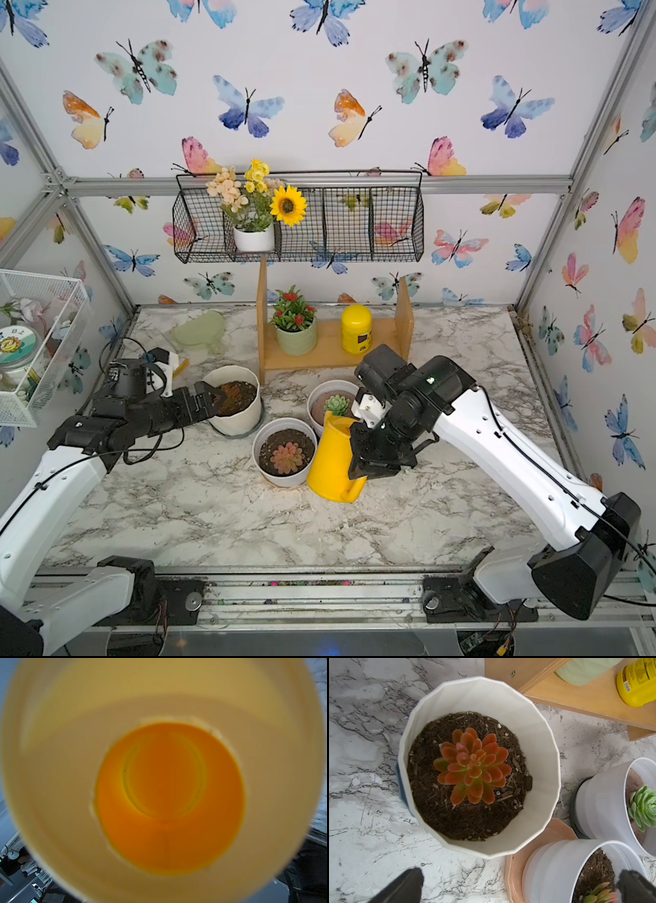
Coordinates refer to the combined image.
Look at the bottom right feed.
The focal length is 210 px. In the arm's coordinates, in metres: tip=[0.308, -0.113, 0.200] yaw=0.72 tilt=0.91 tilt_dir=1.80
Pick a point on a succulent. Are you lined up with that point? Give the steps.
Succulent: at (472, 766)
Going straight down, the gripper lands at: (438, 849)
Error right in the picture ≈ -0.001 m
Error up in the picture ≈ 0.067 m
Picture right, in the arm's axes = (cos(yaw), sin(yaw)) = (cos(0.72), sin(0.72)) = (0.752, 0.659)
Picture up, in the arm's axes = (-sin(yaw), cos(yaw)) = (-0.659, 0.752)
Move = error right · picture right + error up · picture up = -0.001 · (0.752, 0.659) + 0.067 · (-0.659, 0.752) = (-0.045, 0.050) m
Target = tip + move = (0.308, -0.113) + (-0.045, 0.050) = (0.263, -0.063) m
Distance to move = √((-0.045)² + 0.050²) = 0.067 m
Lined up (within 0.02 m)? 0.067 ≥ 0.02, so no
